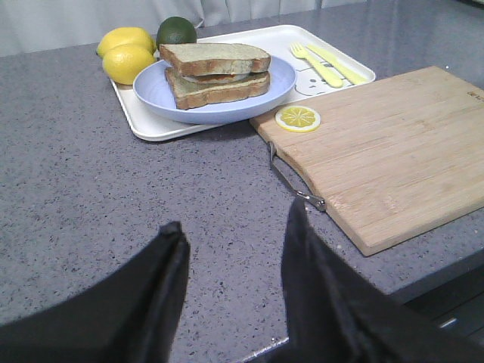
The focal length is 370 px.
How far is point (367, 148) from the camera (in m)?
0.426
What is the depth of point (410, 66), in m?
0.629
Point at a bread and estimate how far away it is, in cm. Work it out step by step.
Location: (192, 94)
Opposite edges: (171, 88), (266, 92)
Size in pixels = √((266 - 171)² + (92 - 88)²) = 95 px
Actual size ≈ 13.0 cm
Distance = focal length × actual size / size in pixels = 370 × 13.0 / 95 = 50.6 cm
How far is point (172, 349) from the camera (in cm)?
27.3
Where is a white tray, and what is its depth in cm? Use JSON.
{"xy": [148, 126], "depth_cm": 48.6}
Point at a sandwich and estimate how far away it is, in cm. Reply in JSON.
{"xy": [207, 73], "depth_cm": 47.2}
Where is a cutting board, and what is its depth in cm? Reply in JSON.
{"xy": [392, 159], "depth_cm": 41.2}
